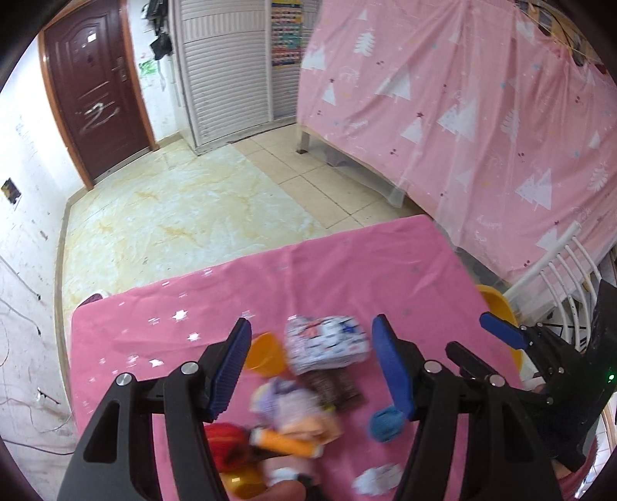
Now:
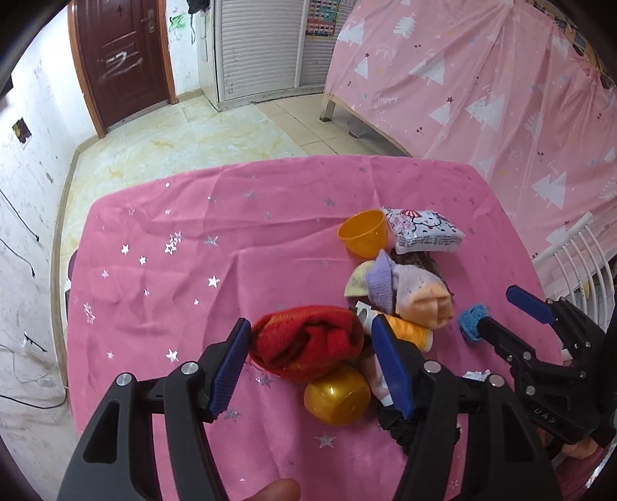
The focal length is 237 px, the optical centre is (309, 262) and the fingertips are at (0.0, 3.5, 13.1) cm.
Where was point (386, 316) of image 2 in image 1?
[274, 435]
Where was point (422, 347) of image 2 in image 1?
[310, 456]
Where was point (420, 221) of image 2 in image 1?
[318, 341]
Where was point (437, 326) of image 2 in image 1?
[322, 443]
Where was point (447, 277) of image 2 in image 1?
[360, 378]
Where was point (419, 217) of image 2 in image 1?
[319, 336]
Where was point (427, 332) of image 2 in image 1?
[314, 446]
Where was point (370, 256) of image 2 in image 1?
[271, 377]
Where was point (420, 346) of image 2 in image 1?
[307, 455]
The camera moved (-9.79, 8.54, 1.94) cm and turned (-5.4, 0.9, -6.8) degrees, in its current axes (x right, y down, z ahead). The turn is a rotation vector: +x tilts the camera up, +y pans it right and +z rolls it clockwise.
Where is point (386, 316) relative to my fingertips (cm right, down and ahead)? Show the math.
Match in image 1: (274, 435)
Lens distortion: too large to triangulate
Depth by eye ≈ 14.6 cm
Right of the camera ≈ 5.0 cm
Down from the camera ≈ 3.5 cm
Offset = (right, down, depth) - fingertips = (5.0, 3.5, 14.6) - (0.0, 3.5, 13.1) = (5.0, 0.0, 1.5) cm
Between the fingers? no
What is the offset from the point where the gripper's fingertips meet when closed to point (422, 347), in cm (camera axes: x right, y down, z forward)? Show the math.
Match in image 1: (310, 456)
Lens distortion: too large to triangulate
Depth by eye ≈ 14.3 cm
Right of the camera ≈ 7.8 cm
Down from the camera ≈ 5.9 cm
Offset = (right, down, depth) - fingertips = (7.8, 5.9, 14.3) - (0.0, 3.5, 13.1) = (7.8, 2.4, 1.2) cm
Between the fingers? no
